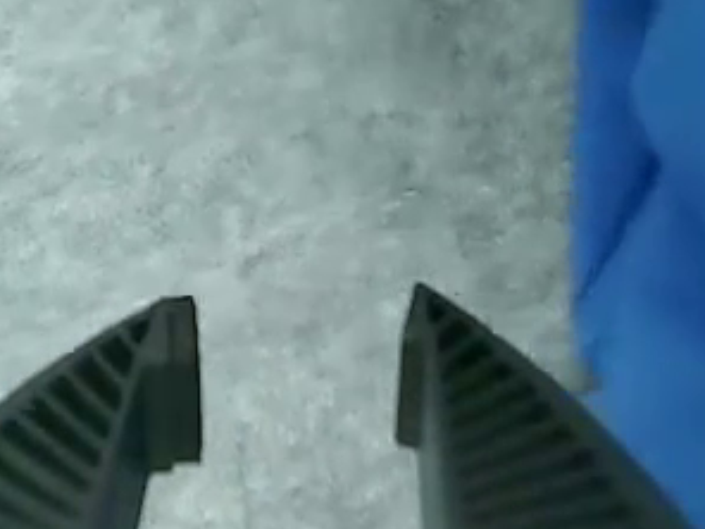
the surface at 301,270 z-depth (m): 0.227
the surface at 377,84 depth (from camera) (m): 0.222
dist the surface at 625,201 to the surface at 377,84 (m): 0.054
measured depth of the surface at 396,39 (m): 0.220
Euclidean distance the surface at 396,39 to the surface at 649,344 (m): 0.077
